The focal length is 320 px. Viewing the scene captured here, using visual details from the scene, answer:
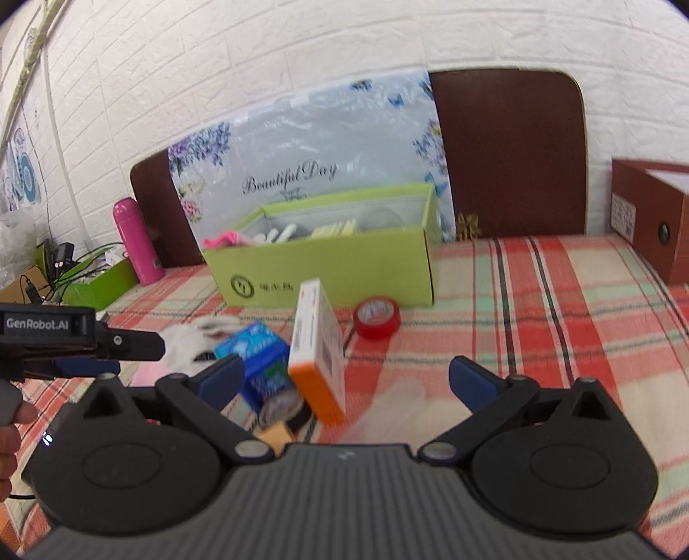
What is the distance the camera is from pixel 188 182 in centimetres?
53.1

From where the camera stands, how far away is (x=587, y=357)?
0.685ft

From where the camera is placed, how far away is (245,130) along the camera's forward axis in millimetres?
454

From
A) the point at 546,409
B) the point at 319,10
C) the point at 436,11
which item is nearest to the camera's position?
the point at 546,409

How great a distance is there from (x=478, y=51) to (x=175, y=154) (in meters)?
0.54

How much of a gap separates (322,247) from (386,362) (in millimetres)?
128

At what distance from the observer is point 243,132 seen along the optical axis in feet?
1.50

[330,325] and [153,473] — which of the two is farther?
[330,325]

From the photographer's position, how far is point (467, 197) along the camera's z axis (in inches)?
16.33

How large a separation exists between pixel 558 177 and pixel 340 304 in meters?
0.34

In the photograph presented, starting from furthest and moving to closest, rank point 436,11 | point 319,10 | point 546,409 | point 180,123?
point 180,123
point 319,10
point 436,11
point 546,409

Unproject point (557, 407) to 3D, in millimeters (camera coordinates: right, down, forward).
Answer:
(55, 34, 65)

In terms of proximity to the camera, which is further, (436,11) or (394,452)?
(436,11)

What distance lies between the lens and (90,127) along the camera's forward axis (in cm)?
56.3

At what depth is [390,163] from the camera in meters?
0.42

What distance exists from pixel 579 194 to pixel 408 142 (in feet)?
0.85

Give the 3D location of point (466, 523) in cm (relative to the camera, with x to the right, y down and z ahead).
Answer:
(1.9, 3.8, 3.6)

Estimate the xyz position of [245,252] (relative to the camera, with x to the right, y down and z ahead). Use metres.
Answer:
(-0.115, -0.030, 0.356)

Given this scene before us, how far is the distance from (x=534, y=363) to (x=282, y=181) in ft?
1.40

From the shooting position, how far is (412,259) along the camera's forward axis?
0.30 meters

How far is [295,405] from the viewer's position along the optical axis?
22.9 centimetres

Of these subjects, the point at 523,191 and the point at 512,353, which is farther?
the point at 523,191

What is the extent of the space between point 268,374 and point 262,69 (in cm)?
45.1
